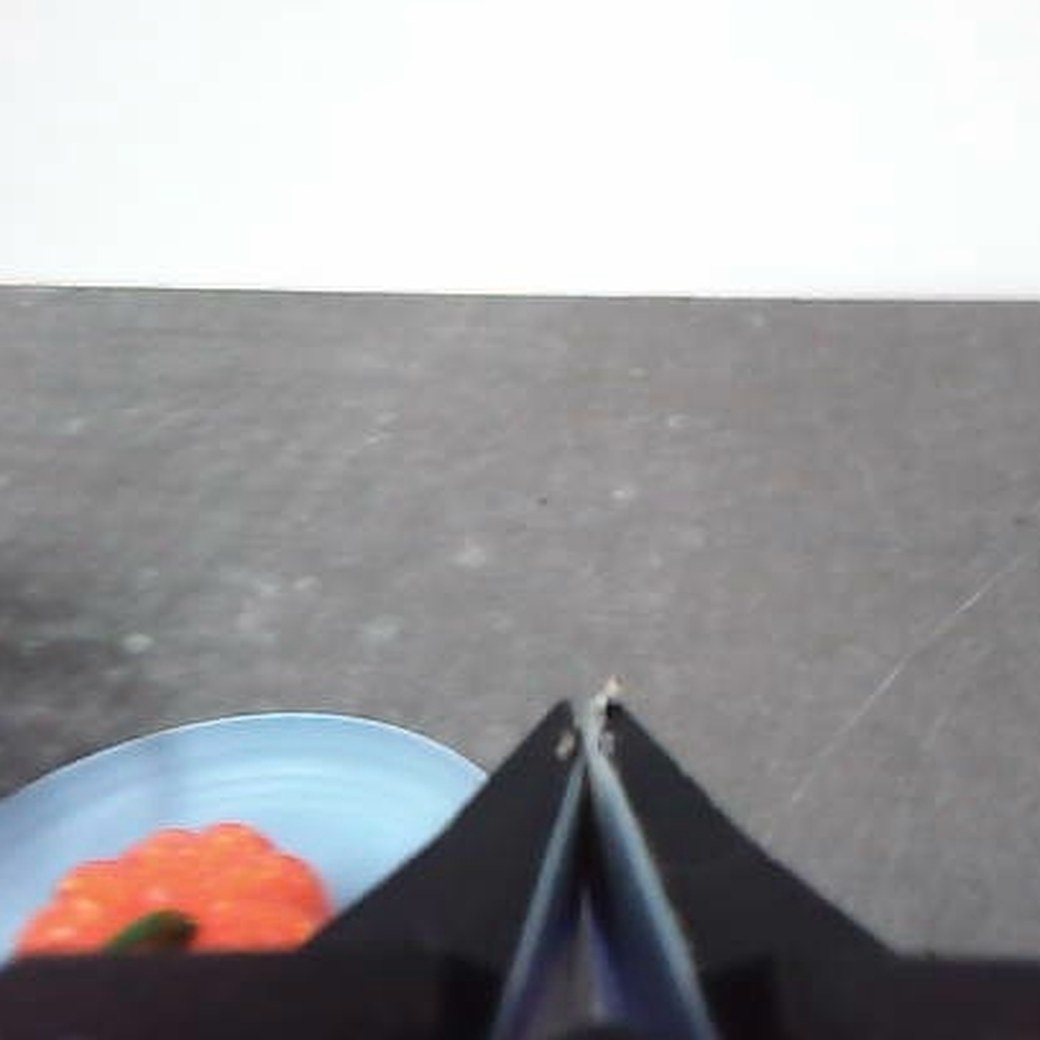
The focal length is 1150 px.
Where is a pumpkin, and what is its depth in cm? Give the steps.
Pixel: (172, 898)
Endpoints: (53, 892), (323, 884)
Size in pixels = √((323 − 53)² + (892 − 884)²) = 270 px
Actual size ≈ 6.7 cm
Depth = focal length × actual size / size in pixels = 1150 × 6.7 / 270 = 28.5 cm
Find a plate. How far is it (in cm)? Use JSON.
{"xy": [300, 780], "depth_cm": 39.1}
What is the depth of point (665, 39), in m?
0.719
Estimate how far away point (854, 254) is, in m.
0.763
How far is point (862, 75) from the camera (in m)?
0.708
